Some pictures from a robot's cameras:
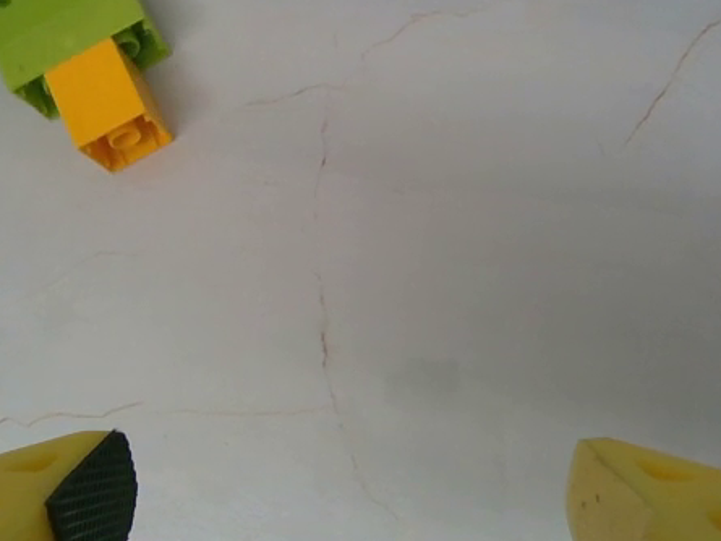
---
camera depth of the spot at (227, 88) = 10.8 inches
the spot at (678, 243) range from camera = 9.7 inches
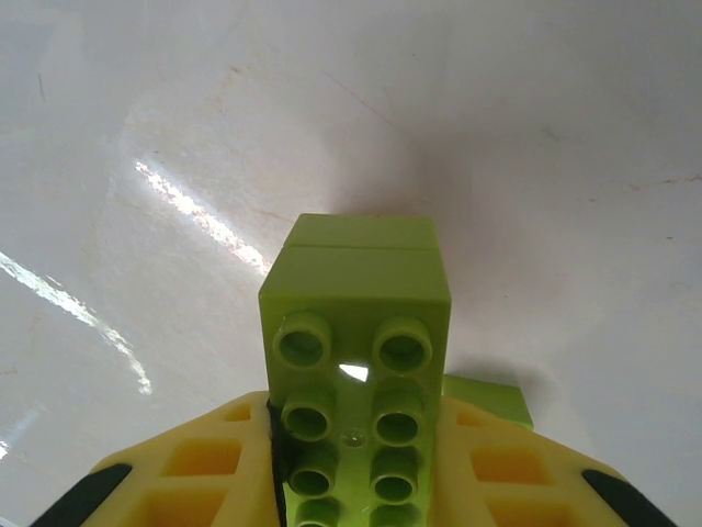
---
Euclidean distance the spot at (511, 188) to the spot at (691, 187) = 2.1 inches
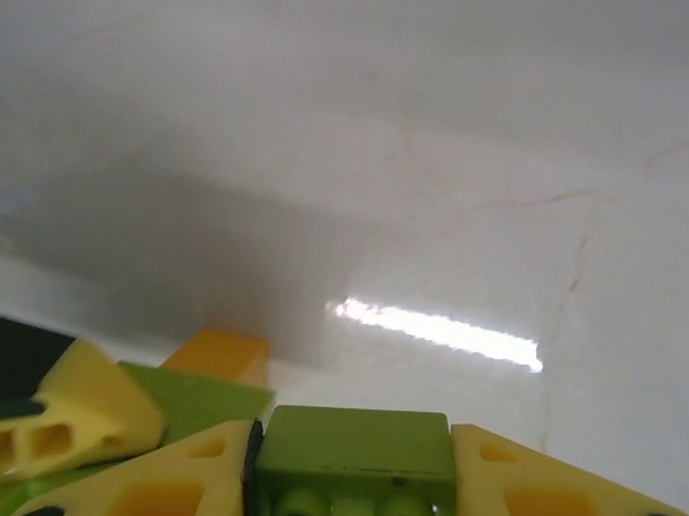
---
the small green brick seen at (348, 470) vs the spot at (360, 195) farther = the spot at (360, 195)
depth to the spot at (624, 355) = 8.1 inches
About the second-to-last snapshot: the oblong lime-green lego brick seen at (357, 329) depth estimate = 2.8 inches
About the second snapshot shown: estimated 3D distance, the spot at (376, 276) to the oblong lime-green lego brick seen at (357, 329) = 0.4 inches
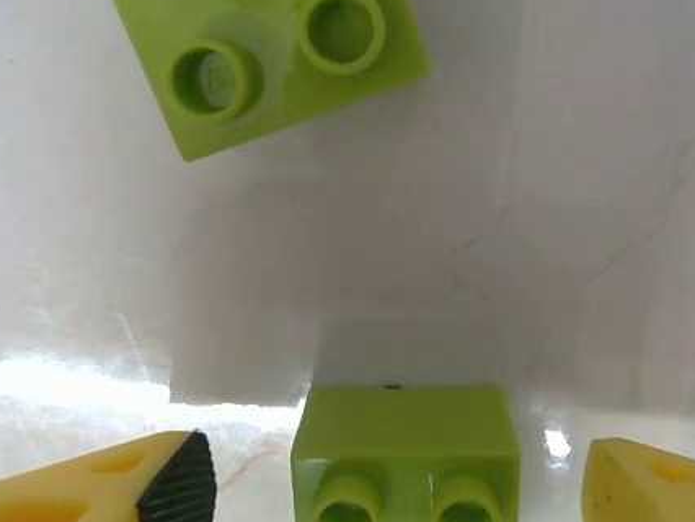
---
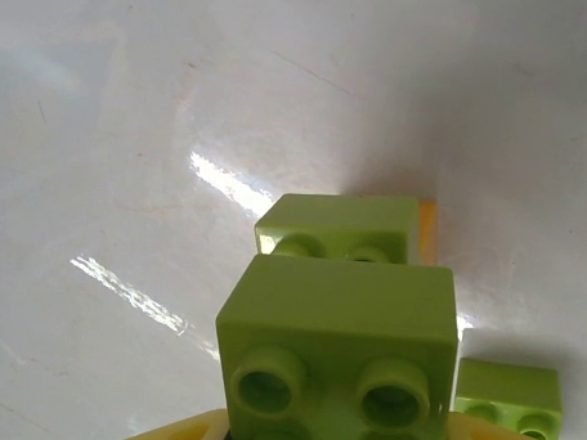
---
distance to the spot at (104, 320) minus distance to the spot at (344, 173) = 2.6 inches
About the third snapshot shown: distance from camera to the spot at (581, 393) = 8.4 inches
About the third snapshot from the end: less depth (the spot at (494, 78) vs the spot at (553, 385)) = the spot at (494, 78)
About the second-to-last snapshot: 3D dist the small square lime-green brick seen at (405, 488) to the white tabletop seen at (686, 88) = 2.7 inches
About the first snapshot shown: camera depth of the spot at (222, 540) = 9.6 inches
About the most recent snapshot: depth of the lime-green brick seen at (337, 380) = 2.7 inches
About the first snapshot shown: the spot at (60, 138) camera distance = 11.0 inches
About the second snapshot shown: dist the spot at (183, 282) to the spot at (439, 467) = 4.9 inches
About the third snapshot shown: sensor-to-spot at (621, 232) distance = 7.5 inches
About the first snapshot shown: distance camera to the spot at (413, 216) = 10.1 inches
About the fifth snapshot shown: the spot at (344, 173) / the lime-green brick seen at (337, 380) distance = 3.8 inches
